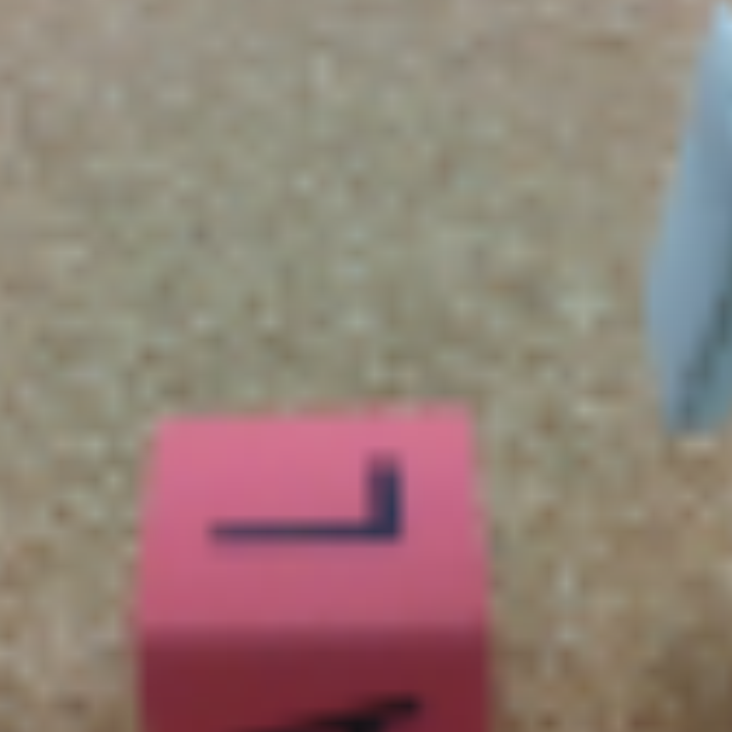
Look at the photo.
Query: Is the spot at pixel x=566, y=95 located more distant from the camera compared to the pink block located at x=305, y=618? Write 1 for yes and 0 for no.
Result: 1
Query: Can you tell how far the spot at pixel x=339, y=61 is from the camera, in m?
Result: About 0.32 m from the camera.
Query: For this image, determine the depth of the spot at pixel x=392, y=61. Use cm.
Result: Depth: 32 cm.
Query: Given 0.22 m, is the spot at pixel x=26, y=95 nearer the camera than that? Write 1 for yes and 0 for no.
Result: 0
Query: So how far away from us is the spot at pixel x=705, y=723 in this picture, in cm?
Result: Estimated at 21 cm.
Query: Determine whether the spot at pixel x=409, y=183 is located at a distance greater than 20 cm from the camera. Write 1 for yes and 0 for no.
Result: 1
